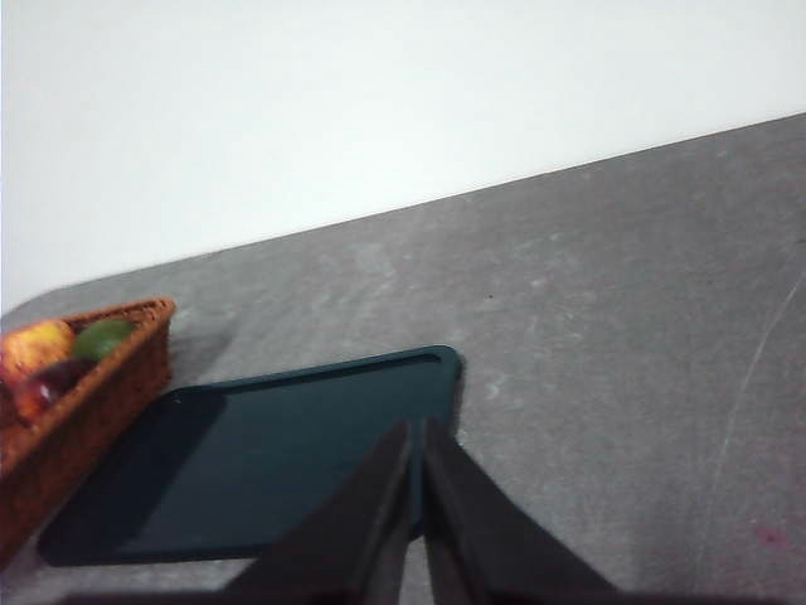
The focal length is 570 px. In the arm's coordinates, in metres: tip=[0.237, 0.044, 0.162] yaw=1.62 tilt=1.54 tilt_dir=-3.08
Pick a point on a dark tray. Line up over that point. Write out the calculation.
Dark tray: pixel (253, 460)
Spot straight below the gripper: below the image
Offset right in the image ≈ -0.157 m
Offset up in the image ≈ 0.199 m
Image right, in the arm's axes = (cos(yaw), sin(yaw)) = (cos(1.62), sin(1.62)) = (-0.049, 0.999)
Image up, in the arm's axes = (-sin(yaw), cos(yaw)) = (-0.999, -0.049)
Move = offset right * image right + offset up * image up = -0.157 * (-0.049, 0.999) + 0.199 * (-0.999, -0.049) = (-0.191, -0.167) m
Target = tip + move = (0.237, 0.044) + (-0.191, -0.167) = (0.046, -0.123) m
Length of the move = sqrt((-0.191)^2 + (-0.167)^2) = 0.254 m
Lined up already (within 0.02 m)? 0.254 >= 0.02, so no
